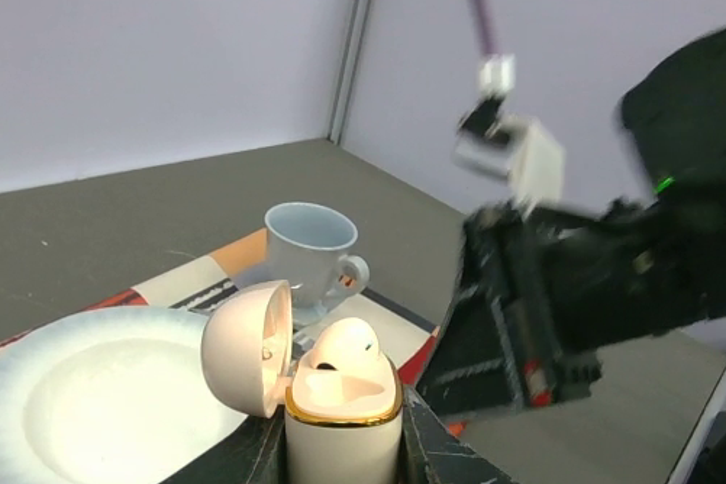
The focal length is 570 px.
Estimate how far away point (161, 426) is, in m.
0.412
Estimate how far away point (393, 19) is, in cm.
90.0
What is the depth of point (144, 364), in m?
0.446
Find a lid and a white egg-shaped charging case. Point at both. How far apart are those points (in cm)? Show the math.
Lid: at (248, 332), depth: about 10.4 cm
White egg-shaped charging case: at (341, 397), depth: about 10.8 cm
Offset across the image: about 2.1 cm
Depth offset = 10.8 - 10.4 = 0.4 cm
Distance = sqrt(offset across the image^2 + depth offset^2) = sqrt(2.1^2 + 0.4^2) = 2.1 cm
